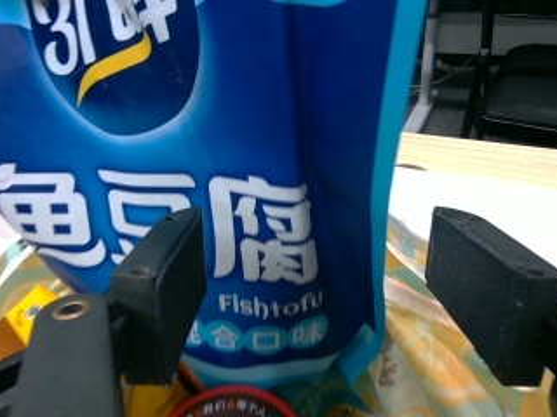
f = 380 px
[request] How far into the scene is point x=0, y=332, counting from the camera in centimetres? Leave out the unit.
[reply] 14.3
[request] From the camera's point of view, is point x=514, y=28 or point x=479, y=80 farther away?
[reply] point x=514, y=28
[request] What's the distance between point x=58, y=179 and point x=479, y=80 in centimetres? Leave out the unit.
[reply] 96.0
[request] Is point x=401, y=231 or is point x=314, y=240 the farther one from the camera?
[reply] point x=401, y=231
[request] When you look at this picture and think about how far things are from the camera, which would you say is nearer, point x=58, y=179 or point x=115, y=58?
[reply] point x=115, y=58
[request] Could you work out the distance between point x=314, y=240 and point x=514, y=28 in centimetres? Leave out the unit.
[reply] 153.9
